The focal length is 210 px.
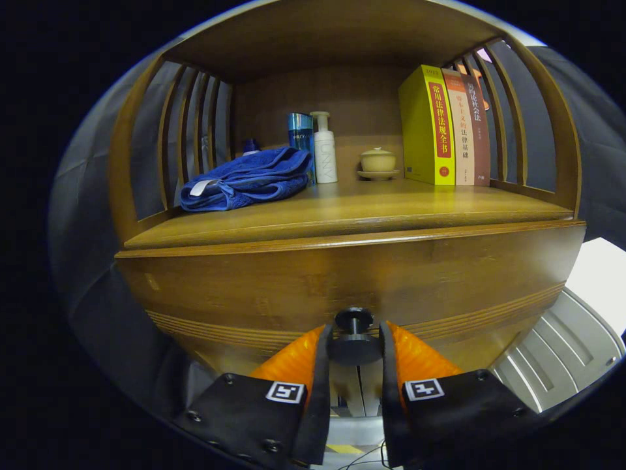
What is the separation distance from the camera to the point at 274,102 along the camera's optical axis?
425 millimetres

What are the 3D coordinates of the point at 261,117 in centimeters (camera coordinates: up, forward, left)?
(32.8, 44.3, 14.4)

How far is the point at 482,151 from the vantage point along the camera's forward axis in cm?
25.5

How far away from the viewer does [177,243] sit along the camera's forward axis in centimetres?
16.7

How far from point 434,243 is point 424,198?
95 millimetres

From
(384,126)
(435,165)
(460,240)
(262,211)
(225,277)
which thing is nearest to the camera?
(460,240)

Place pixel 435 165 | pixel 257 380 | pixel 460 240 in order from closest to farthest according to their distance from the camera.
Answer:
pixel 257 380 < pixel 460 240 < pixel 435 165

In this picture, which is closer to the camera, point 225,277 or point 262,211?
point 225,277

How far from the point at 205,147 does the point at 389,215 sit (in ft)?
1.346

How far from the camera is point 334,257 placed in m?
0.124

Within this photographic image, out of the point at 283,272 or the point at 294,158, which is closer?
the point at 283,272

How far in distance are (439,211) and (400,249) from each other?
0.056m

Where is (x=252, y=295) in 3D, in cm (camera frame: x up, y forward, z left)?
(-4.7, 14.0, 4.4)

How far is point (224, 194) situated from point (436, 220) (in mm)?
230

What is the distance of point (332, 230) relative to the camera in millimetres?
142

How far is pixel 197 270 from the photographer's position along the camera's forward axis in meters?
0.141

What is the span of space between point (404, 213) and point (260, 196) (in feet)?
0.573

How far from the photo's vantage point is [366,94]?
1.281 feet

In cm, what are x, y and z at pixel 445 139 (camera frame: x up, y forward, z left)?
(18.4, 26.4, -20.2)

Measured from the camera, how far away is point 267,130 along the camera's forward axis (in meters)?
0.454

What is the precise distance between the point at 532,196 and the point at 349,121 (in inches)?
16.22

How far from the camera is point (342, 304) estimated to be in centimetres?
13.4

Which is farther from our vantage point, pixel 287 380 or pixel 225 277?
pixel 225 277
